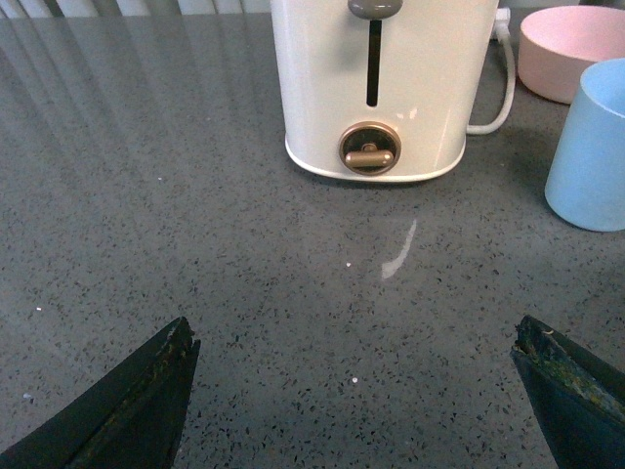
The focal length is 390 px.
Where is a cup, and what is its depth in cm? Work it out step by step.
Position in the image: (584, 191)
Endpoints: (584, 71), (584, 228)
Size in the image = 228 - 71 = 157 px
Actual size ≈ 9.4 cm
Distance from the camera = focal length · actual size / size in the image = 390 · 9.4 / 157 = 23.4 cm
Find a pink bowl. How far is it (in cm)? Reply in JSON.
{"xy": [564, 39], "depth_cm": 38.6}
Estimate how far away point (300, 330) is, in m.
0.215
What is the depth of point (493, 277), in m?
0.232
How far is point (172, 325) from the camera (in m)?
0.093
